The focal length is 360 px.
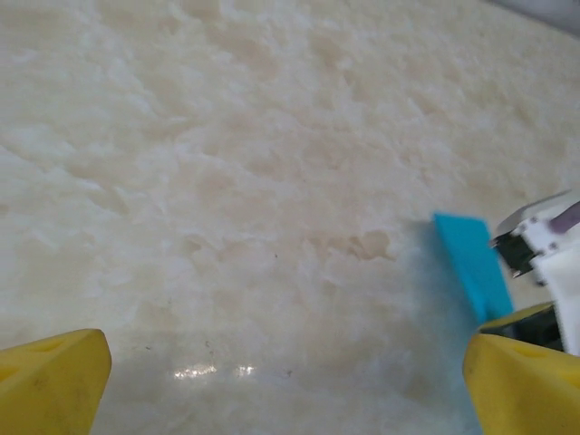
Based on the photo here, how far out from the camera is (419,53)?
43.5 centimetres

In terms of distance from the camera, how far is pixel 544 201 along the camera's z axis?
0.612ft

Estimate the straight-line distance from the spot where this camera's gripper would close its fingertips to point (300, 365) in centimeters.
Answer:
16.7

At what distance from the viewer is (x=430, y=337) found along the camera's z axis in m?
0.289

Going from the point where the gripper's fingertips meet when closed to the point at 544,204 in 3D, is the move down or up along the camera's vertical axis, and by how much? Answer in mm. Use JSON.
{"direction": "up", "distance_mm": 43}

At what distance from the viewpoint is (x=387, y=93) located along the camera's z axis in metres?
0.386

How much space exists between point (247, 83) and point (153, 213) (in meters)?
0.153

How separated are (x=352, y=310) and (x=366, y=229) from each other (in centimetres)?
7.2

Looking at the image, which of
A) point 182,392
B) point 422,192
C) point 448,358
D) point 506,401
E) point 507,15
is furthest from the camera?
point 507,15

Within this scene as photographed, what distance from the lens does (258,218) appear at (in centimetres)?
27.9

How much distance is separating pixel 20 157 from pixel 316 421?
26.7 cm

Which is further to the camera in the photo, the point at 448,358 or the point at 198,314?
the point at 448,358

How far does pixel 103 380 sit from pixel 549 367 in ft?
0.345

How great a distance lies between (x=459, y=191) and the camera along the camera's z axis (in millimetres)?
365

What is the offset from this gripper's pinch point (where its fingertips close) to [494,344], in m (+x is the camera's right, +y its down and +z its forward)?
(0.049, -0.005, -0.011)

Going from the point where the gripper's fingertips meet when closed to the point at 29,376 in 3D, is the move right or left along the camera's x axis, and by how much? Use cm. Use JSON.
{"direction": "left", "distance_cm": 5.0}

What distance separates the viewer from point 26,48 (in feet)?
0.880

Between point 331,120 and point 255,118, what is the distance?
0.252ft

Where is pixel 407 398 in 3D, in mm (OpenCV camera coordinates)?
(92, 132, 263)

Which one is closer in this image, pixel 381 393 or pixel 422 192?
pixel 381 393

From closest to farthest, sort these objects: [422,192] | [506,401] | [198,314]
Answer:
[506,401], [198,314], [422,192]

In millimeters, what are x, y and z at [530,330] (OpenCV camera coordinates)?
(138, 61, 197)

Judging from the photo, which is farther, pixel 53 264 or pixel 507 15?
pixel 507 15

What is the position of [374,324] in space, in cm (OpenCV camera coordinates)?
(7.1, 8.1, 27.7)

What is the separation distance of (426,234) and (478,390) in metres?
0.255

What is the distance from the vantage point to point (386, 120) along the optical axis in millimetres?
369

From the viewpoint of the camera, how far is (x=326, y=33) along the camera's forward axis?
39.0 centimetres
